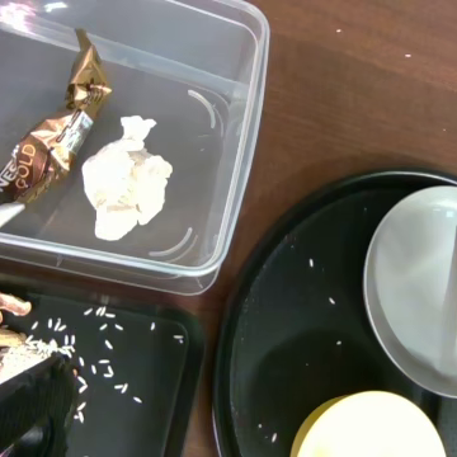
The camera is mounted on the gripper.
left shift needed to align gripper with the gold wrapper?
=> Yes.
how far do I still have to push forward to be even with the gold wrapper
=> 21.8 centimetres.
After going 30 centimetres forward, am I still short of the black tray near (300, 353)?
=> No.
Say whether the arm needs to shift left or right to align with the black tray near (300, 353).
=> Right.
